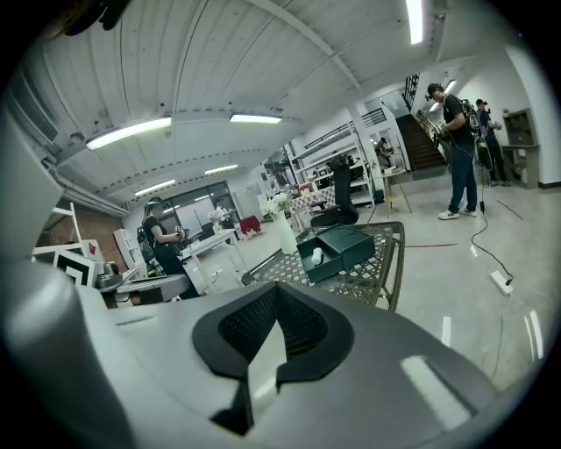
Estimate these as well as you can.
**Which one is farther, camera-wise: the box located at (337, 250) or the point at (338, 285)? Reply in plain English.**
The more distant is the box located at (337, 250).

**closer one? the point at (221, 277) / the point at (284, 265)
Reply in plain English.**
Pretty sure it's the point at (284, 265).

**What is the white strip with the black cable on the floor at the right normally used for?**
Supplying power to electrical devices

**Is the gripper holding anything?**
No, the gripper doesn't appear to be holding any object.

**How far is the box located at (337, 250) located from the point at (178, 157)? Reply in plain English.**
approx 13.4 feet

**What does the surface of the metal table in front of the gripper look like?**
An open lattice with many holes

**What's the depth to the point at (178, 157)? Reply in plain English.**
Looks like 9.1 feet.

